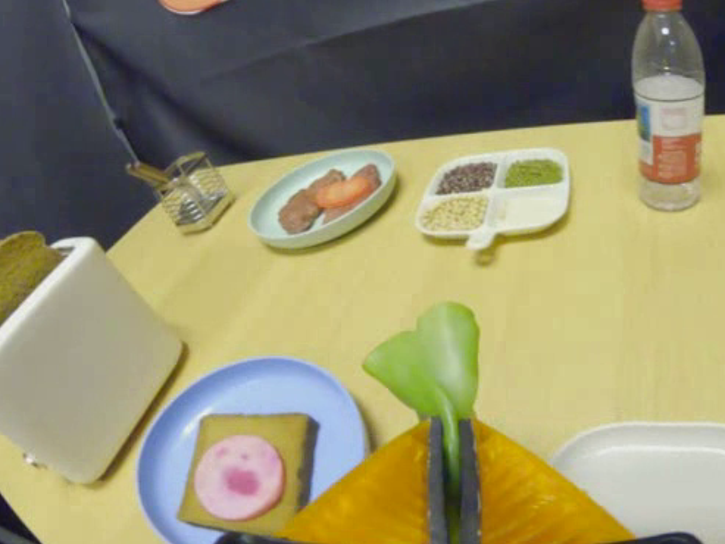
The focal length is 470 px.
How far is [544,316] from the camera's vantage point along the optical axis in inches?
13.59

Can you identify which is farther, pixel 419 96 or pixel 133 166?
pixel 419 96

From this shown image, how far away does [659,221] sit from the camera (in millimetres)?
373

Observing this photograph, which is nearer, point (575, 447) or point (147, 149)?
point (575, 447)

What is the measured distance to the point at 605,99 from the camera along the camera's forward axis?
0.630 meters

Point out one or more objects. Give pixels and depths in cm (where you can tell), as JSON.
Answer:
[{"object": "blue plate", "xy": [181, 434], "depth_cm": 35.4}, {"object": "pink round slice", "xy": [240, 477], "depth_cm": 28.1}, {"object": "small clear holder", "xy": [194, 190]}, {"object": "white tray", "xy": [696, 485], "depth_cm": 18.7}, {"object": "clear bottle", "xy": [668, 103]}, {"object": "leafy greens", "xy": [434, 360], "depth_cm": 15.9}]

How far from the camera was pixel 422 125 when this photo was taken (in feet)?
2.613

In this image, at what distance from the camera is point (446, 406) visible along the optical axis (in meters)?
0.145

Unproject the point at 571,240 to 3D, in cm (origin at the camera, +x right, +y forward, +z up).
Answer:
(18.9, 40.1, 3.1)

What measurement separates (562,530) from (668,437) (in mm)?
201

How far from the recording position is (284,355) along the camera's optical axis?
419mm

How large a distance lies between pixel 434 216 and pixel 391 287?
103mm

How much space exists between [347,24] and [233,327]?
1.965 feet

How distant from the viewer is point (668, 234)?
0.355 m

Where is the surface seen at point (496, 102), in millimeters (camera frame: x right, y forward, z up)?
(212, 711, 321)

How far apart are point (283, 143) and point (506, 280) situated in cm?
69.2

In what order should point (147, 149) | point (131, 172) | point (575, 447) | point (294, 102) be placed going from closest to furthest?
1. point (575, 447)
2. point (131, 172)
3. point (294, 102)
4. point (147, 149)

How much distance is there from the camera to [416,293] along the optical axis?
423 millimetres
